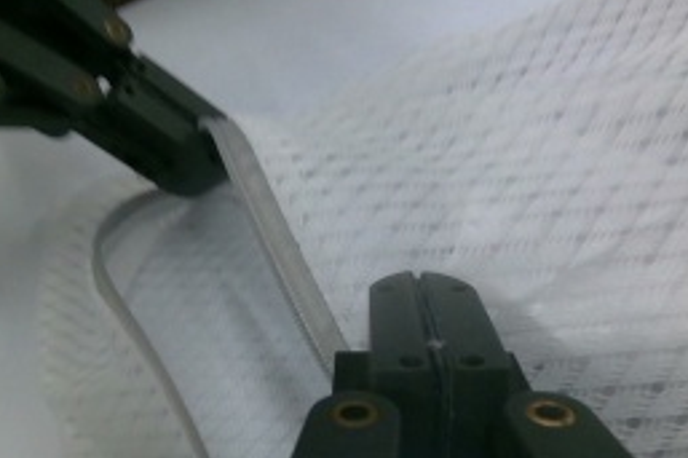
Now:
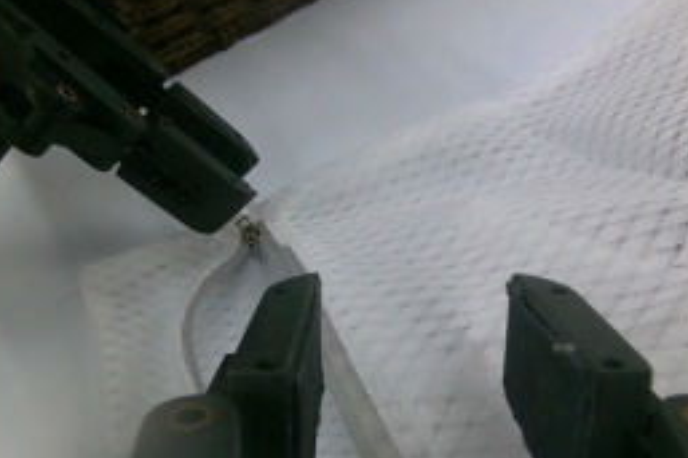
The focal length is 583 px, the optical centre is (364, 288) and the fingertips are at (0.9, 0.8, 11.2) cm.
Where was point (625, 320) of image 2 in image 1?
[648, 234]
